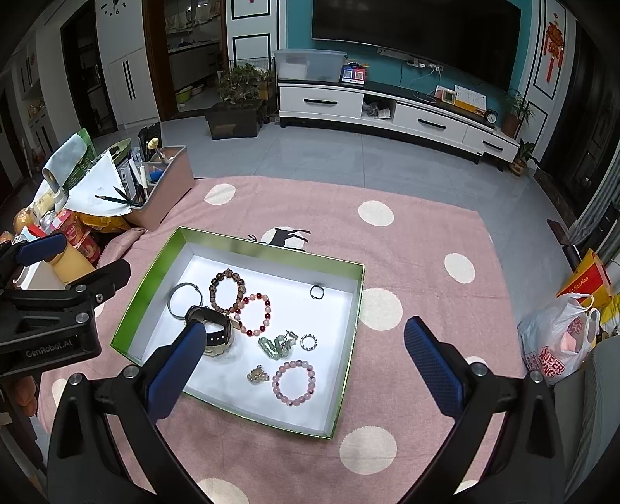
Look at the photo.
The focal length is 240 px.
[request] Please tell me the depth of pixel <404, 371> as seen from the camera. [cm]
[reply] 27.1 cm
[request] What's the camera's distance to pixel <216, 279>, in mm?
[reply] 344 mm
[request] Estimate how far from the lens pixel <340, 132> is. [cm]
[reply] 164.5 cm
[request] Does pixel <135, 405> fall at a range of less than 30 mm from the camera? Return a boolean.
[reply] false
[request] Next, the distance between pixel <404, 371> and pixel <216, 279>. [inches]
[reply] 11.9 in
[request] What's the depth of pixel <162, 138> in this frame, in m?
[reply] 1.689 m
